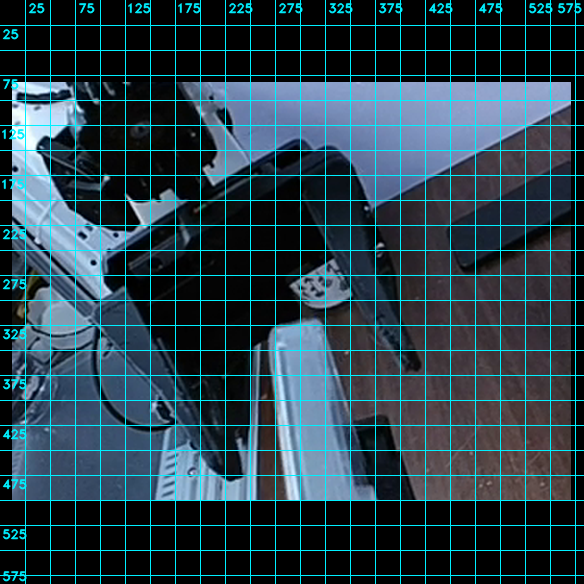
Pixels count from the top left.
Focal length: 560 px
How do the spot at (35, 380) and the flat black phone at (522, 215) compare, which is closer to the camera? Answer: The flat black phone at (522, 215).
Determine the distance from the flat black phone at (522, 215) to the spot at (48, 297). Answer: About 74.6 centimeters.
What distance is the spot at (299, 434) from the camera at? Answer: About 9.5 centimeters.
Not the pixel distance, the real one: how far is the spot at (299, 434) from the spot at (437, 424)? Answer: About 33.4 centimeters.
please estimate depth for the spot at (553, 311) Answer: About 39.8 centimeters.
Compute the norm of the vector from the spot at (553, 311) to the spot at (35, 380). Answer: About 73.7 centimeters.
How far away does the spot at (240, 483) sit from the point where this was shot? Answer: About 48.2 centimeters.
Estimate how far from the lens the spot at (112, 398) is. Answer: About 71.2 centimeters.
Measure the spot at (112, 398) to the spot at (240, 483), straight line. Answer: About 30.0 centimeters.
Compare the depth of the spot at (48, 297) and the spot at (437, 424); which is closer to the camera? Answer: The spot at (437, 424).
